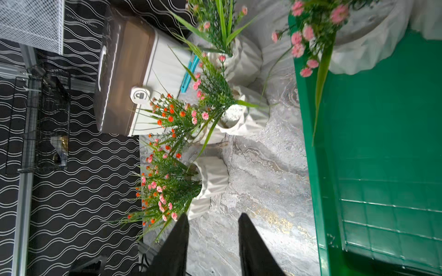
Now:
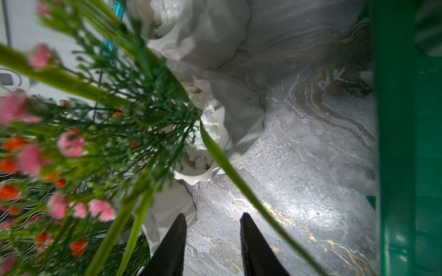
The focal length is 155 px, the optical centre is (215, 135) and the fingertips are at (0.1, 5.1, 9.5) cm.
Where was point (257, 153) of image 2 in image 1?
[266, 130]
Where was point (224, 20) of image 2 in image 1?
[248, 65]
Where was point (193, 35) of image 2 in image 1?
[234, 71]
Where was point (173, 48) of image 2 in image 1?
[225, 76]
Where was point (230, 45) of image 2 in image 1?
[252, 75]
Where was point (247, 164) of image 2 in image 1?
[260, 138]
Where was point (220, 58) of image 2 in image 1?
[247, 81]
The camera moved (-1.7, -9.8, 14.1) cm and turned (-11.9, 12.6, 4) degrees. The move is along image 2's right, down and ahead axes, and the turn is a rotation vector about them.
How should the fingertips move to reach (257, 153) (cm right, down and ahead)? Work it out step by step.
Same point in image 1: (266, 130)
Lens distortion: small
With the camera's turn undone = (266, 130) rotated by (11.9, -12.6, -4) degrees = (230, 96)
Shift in y = 96 − 153 = -57 px
Pixels from centre = 96 − 135 = -39 px
Depth = (focal length × move down − pixels from centre × move ahead) / shift = (155 × (-9.8) − (-39) × 14.1) / (-57) = (-1519 − (-549.9)) / (-57) = -969.1 / (-57) = 17.0 cm
Right of the camera ≈ 4.7 cm
Down from the camera ≈ 1.8 cm
Offset = (right, down, depth) − fingertips = (4.7, 1.8, 17.0) − (0.1, 5.1, 9.5) = (4.6, -3.3, 7.5) cm
Would closing now pinch that exact spot? no
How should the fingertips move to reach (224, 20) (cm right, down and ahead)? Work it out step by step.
Same point in image 1: (248, 65)
Lens distortion: small
With the camera's turn undone = (248, 65) rotated by (11.9, -12.6, -4) degrees = (209, 22)
Shift in x = 209 − 224 = -15 px
Pixels from centre = 209 − 215 = -6 px
Depth = (focal length × move right − pixels from centre × move ahead) / shift = (155 × (-1.7) − (-6) × 14.1) / (-15) = (-263.5 − (-84.6)) / (-15) = -178.9 / (-15) = 11.9 cm
Right of the camera ≈ 0.7 cm
Down from the camera ≈ -8.3 cm
Offset = (right, down, depth) − fingertips = (0.7, -8.3, 11.9) − (0.1, 5.1, 9.5) = (0.6, -13.4, 2.4) cm
Would closing now pinch that exact spot? no
